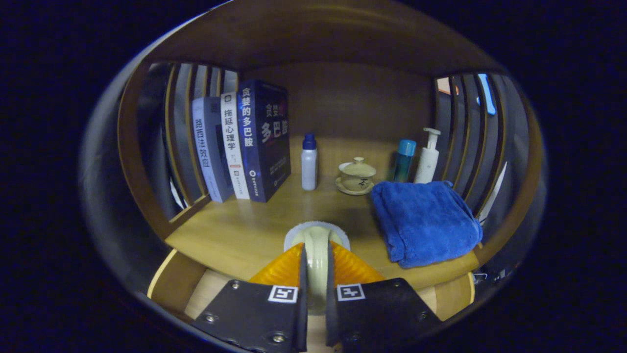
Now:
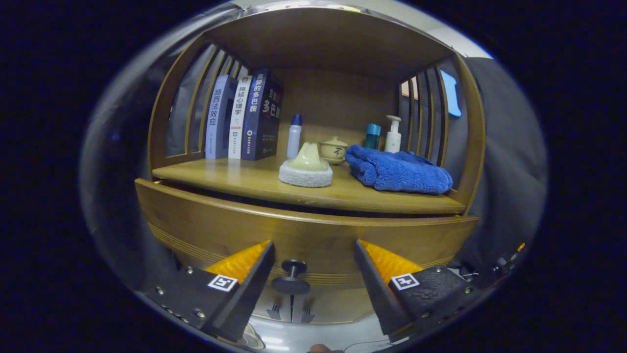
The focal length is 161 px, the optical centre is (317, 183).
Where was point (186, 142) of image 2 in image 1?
[185, 193]
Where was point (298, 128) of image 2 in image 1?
[311, 154]
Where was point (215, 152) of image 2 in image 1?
[220, 195]
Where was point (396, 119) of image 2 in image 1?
[434, 133]
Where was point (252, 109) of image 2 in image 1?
[247, 142]
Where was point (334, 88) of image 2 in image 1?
[352, 86]
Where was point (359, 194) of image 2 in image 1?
hidden
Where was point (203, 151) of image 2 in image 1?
[207, 194]
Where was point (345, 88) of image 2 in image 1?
[366, 85]
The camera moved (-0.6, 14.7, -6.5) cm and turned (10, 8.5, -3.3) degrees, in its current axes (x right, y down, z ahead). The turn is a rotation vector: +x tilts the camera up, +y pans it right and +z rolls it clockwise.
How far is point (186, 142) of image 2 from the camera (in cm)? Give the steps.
Same point in image 1: (185, 193)
Lens distortion: too large to triangulate
Depth ≈ 24.6 cm
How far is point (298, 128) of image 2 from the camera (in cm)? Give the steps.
Same point in image 1: (311, 154)
Lens distortion: too large to triangulate
Depth ≈ 38.5 cm
